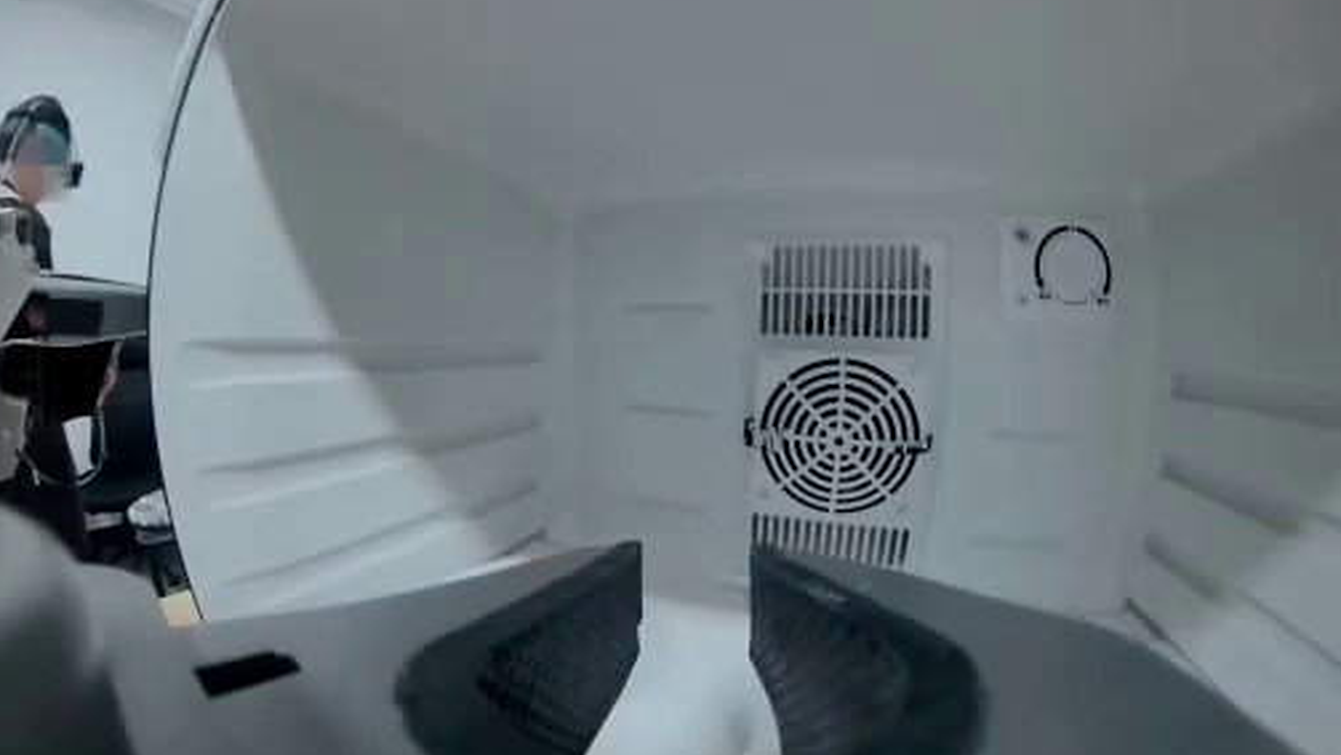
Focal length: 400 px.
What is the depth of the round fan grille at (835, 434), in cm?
20.4
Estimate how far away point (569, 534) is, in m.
0.247
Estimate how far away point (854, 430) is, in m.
0.191
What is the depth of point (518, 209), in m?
0.208
